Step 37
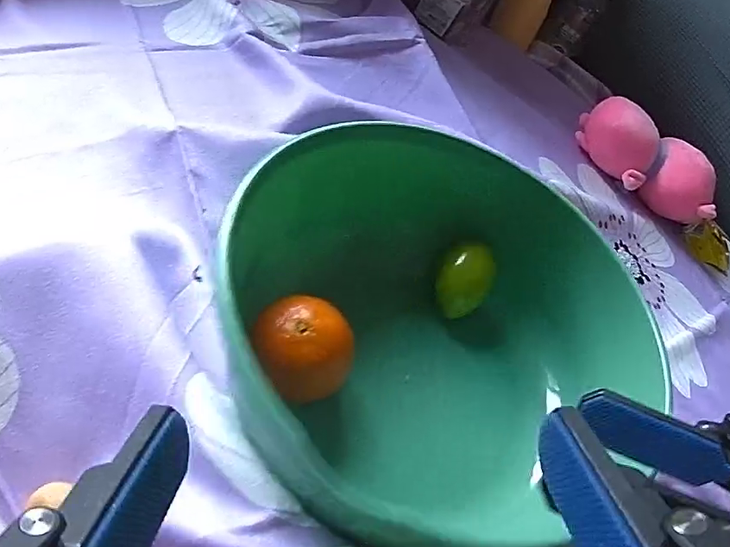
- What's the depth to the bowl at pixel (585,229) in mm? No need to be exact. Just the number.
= 271
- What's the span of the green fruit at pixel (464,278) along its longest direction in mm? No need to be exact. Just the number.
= 43
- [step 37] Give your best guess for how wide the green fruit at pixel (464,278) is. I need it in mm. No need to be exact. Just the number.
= 30
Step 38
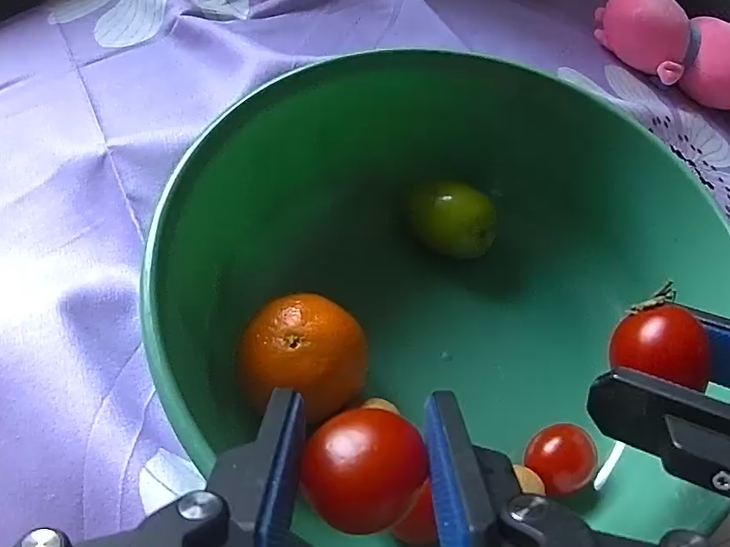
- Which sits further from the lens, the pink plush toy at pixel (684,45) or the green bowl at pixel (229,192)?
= pink plush toy
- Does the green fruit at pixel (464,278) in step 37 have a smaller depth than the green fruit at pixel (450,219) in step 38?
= no
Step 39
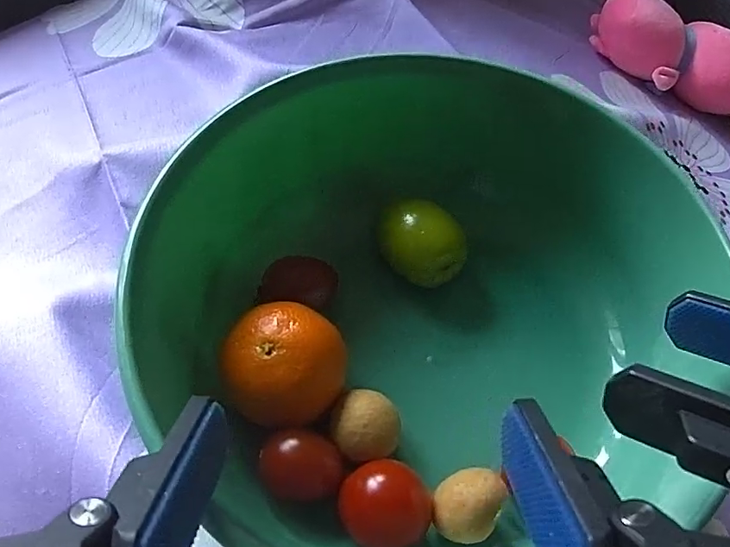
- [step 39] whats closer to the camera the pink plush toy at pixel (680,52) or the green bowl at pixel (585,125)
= green bowl
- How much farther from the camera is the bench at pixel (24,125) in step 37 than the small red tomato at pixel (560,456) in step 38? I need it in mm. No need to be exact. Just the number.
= 89
